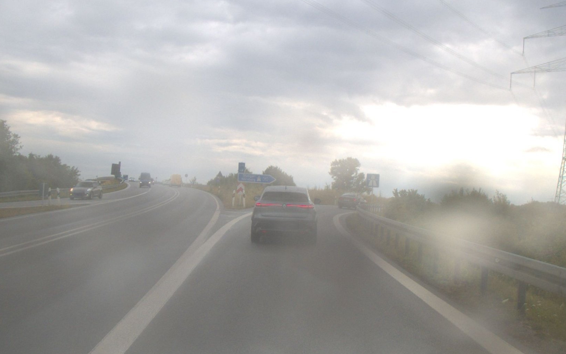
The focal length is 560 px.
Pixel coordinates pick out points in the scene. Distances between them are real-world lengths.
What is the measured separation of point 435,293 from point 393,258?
4503 millimetres

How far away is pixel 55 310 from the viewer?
6492 millimetres

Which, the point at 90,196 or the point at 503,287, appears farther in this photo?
the point at 90,196

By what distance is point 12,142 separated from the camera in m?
68.1

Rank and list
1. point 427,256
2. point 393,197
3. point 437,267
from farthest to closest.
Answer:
point 393,197 → point 427,256 → point 437,267

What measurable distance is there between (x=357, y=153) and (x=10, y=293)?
3020cm

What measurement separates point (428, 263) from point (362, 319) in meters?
5.93

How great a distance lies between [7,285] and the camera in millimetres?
8197

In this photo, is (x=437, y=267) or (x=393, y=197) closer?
(x=437, y=267)

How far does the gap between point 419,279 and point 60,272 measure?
609 centimetres

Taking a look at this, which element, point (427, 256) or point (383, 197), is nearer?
point (427, 256)

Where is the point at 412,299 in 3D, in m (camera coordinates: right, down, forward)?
(1.80, 1.62, 7.76)

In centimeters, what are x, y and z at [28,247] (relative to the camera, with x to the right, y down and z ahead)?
(-588, 154, 1288)

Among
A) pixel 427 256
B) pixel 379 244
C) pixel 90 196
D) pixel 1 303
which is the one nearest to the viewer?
pixel 1 303

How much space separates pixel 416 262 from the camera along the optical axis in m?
12.1

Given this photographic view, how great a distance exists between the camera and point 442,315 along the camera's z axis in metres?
6.88

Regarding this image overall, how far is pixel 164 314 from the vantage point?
21.2 feet

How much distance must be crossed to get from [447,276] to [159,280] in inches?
210

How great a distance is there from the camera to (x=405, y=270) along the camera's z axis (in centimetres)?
1063

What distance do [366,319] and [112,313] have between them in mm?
2935

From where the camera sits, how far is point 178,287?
26.7 feet

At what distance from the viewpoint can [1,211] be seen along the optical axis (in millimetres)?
27224

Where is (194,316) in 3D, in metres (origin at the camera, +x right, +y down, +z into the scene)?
(-1.02, 1.51, 6.38)
